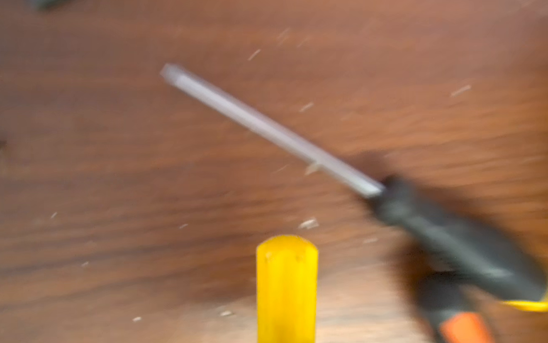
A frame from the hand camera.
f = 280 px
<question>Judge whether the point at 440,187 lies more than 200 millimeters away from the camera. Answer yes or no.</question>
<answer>no</answer>
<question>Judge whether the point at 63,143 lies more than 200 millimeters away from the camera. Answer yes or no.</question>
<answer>no</answer>
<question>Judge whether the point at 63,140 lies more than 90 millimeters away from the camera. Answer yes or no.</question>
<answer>yes</answer>
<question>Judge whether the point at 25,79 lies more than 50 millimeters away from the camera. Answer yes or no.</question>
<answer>yes</answer>
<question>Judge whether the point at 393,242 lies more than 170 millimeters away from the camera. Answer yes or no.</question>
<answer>no</answer>
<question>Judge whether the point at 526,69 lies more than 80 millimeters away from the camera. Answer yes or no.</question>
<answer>yes</answer>
